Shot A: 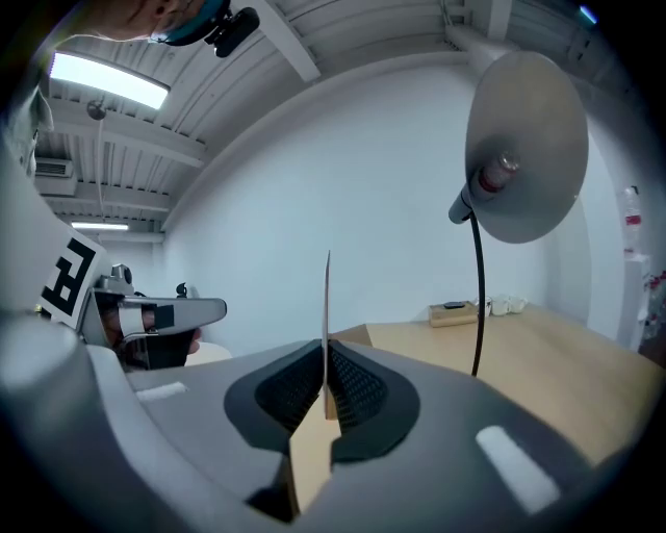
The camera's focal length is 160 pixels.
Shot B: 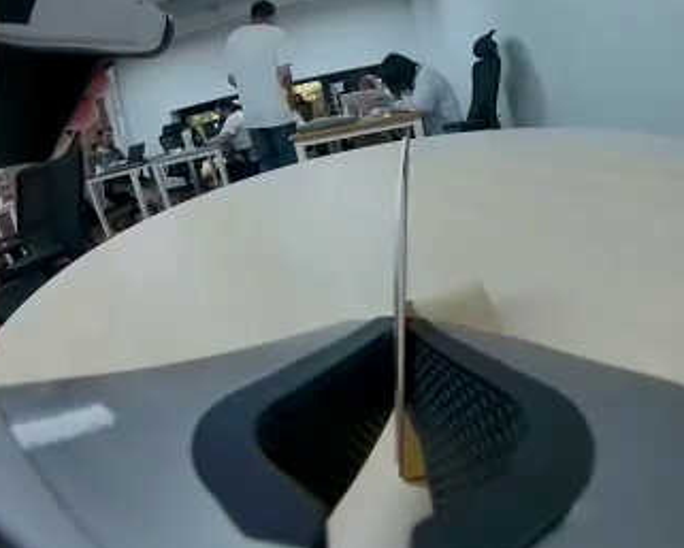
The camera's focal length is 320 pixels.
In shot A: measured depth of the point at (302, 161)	105 cm.
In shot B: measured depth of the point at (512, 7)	129 cm.
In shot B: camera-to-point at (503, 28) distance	151 cm.
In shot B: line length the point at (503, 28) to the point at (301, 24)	304 cm.
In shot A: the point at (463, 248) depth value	69 cm.
